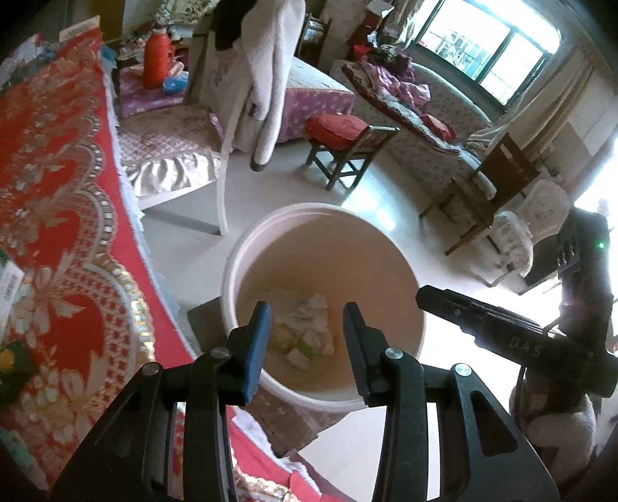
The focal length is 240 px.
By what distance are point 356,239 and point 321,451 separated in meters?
0.873

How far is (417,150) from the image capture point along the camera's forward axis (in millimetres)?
1736

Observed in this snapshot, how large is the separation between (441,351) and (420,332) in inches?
42.98

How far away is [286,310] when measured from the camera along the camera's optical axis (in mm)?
479

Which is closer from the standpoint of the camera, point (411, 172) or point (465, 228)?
point (465, 228)

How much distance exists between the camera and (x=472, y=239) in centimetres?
144.3

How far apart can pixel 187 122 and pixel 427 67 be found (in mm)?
2968

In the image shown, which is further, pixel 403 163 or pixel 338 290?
pixel 403 163

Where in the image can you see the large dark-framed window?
(491, 46)

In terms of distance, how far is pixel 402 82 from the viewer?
174.8cm

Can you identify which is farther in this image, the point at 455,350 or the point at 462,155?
the point at 462,155

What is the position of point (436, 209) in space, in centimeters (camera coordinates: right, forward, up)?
(109.7, 177.3, 36.5)

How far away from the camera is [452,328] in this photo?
1.181 meters

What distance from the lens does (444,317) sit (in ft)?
0.466

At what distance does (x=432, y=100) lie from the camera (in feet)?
6.174

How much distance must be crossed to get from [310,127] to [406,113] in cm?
114.3

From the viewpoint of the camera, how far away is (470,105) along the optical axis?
164.8 cm

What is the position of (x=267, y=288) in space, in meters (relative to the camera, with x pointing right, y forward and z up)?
(-0.077, 0.470, -0.071)
